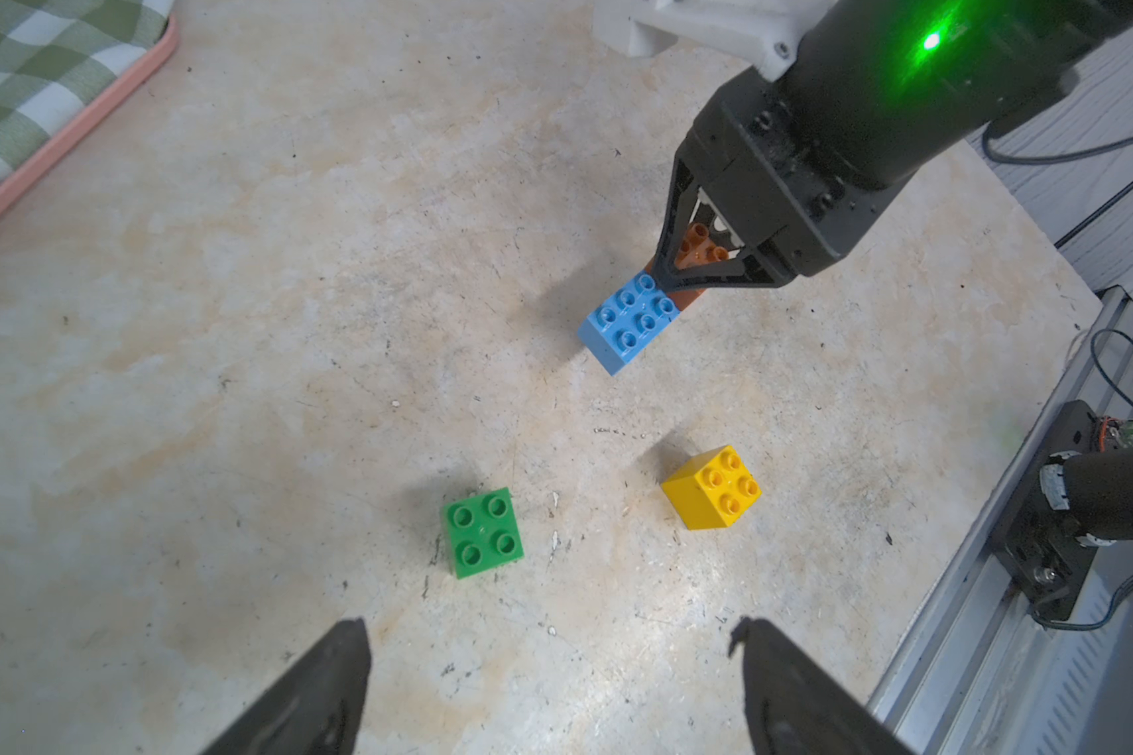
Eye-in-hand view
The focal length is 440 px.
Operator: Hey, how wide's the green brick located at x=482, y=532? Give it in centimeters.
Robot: About 3.1 centimeters, judging by the image.
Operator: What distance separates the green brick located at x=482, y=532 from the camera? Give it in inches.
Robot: Close to 7.9 inches.
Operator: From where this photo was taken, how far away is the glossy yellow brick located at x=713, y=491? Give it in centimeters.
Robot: Its depth is about 24.1 centimeters.
